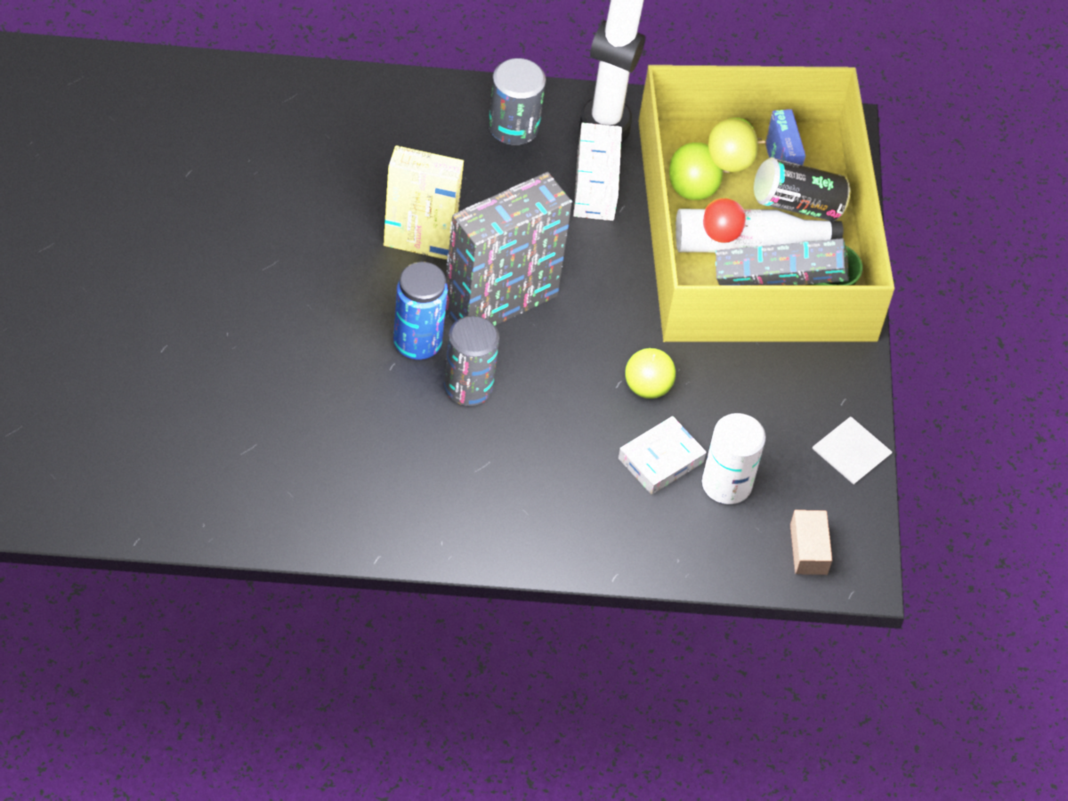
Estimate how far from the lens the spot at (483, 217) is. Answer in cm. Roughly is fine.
357

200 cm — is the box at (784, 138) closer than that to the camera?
no

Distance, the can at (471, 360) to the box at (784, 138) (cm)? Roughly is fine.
63

